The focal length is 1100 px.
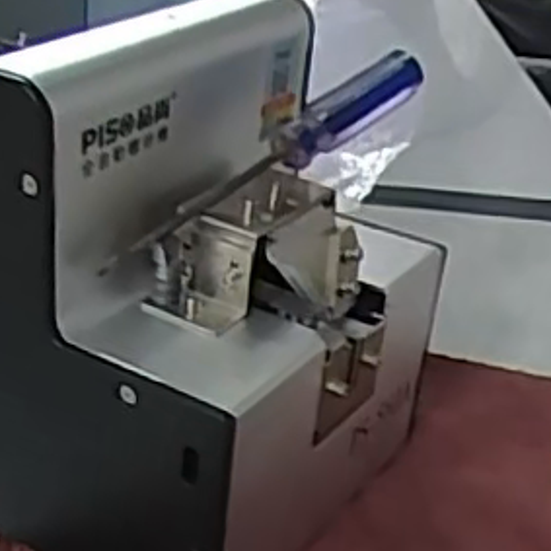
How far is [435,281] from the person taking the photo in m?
0.356

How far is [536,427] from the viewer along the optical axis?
395mm

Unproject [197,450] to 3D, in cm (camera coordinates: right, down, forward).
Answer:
(-1.9, 4.2, 26.4)

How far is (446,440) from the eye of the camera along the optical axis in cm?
38.2

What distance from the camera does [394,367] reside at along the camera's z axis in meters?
0.358

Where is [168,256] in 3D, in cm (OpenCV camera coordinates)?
(-2.8, -0.5, 28.9)

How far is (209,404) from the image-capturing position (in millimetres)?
259

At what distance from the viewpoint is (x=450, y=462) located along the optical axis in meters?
0.372

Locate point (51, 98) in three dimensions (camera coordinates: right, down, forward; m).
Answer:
(-0.052, -0.041, 0.255)

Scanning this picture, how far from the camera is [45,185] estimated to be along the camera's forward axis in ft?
0.855

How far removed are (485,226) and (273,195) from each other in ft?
0.964

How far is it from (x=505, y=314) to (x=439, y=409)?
10.5cm

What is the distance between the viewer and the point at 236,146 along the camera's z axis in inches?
13.12

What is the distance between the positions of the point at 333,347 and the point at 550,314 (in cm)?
22.7

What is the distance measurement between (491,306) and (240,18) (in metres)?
0.218

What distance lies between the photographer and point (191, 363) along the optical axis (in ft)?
0.913
